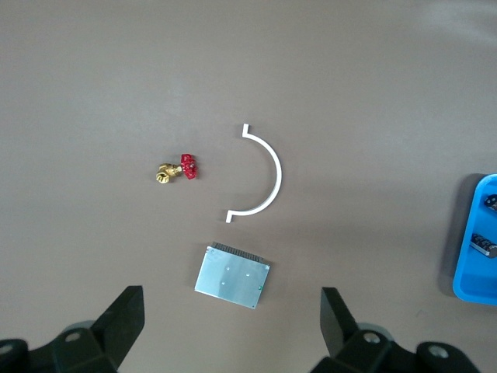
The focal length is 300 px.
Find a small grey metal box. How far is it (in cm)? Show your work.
Position in the image: (234, 273)
Edges: (202, 265), (263, 285)
Span in the image = sqrt((263 - 202)^2 + (285 - 265)^2) = 64 px
Real span ≈ 12.9 cm
Depth = focal length * real span / span in the image = 300 * 12.9 / 64 = 60.5 cm
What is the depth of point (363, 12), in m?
0.568
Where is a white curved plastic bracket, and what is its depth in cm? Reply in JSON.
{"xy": [245, 134], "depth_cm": 58.4}
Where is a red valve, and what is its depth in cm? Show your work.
Position in the image: (189, 165)
Edges: (189, 154), (189, 179)
Span in the image = 179 - 154 = 25 px
Real span ≈ 4.8 cm
Depth = focal length * real span / span in the image = 300 * 4.8 / 25 = 57.6 cm
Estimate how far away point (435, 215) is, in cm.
61.7
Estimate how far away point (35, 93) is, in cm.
59.9
